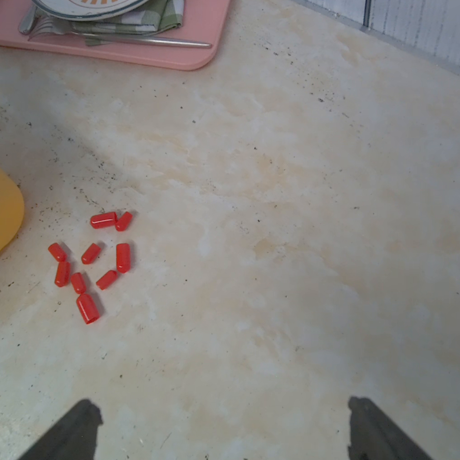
Counting only the direction the gripper points, the green checked cloth at 157,16 is ahead of the jaw tips by 35.3 centimetres.
Before approaching the green checked cloth at 157,16, the arm must first move 8.3 centimetres left and 13.5 centimetres up.
